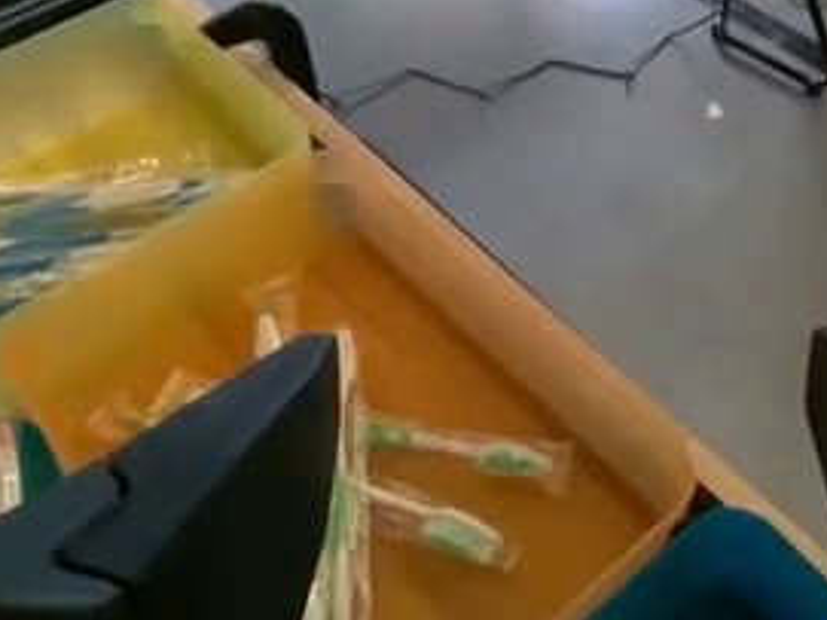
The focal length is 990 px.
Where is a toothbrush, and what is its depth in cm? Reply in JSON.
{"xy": [450, 529], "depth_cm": 41.5}
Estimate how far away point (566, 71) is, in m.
1.967
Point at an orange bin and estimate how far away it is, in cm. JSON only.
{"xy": [474, 361], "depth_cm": 47.7}
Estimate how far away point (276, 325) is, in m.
0.480
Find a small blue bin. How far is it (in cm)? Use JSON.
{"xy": [733, 587], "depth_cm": 37.5}
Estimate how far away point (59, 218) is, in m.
0.539
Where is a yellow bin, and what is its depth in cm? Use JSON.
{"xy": [117, 90], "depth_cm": 62.1}
